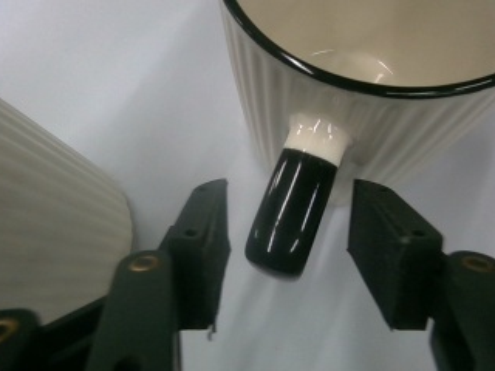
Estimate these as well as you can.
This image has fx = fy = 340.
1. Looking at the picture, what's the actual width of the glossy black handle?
14 millimeters
